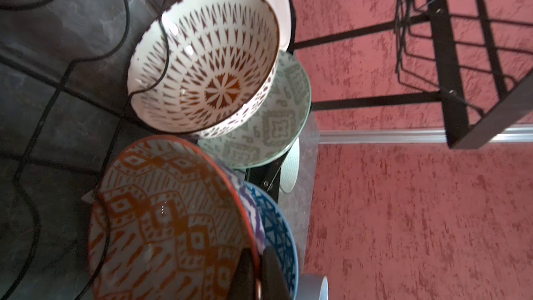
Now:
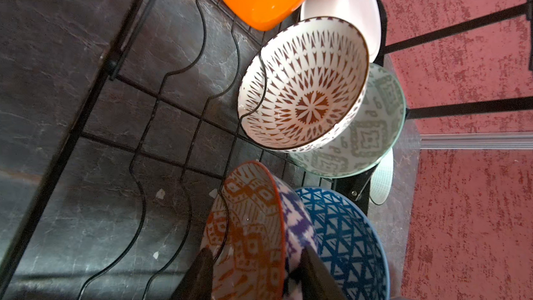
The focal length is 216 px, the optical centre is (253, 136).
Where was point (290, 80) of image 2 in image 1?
[199, 58]
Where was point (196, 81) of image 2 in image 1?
[58, 37]
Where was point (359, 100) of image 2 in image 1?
[269, 80]
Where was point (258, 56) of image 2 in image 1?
[157, 22]
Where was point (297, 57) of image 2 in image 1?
[207, 32]
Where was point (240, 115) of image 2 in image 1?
[130, 91]
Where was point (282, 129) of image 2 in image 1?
[188, 114]
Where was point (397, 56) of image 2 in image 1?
[303, 59]
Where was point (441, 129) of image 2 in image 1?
[334, 126]
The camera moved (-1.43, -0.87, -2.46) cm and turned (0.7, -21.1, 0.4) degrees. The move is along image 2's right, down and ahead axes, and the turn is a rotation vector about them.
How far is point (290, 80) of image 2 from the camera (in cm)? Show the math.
In image 1: (199, 58)
Lens distortion: small
Corrected for the turn = (199, 58) rotated by (-0.7, 21.1, -0.4) degrees = (279, 63)
Shift in y = 63 - 80 = -17 px
Pixels from centre = 63 - 136 = -73 px
Depth = (focal length * move down - pixels from centre * move ahead) / shift = (216 * (-0.87) - (-73) * (-2.46)) / (-17) = (-187.92 - 179.58) / (-17) = -367.5 / (-17) = 21.6 cm
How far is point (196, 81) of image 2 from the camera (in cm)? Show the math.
In image 1: (58, 37)
Lens distortion: small, but non-square pixels can throw off triangulation
Depth by eye: about 19.3 cm
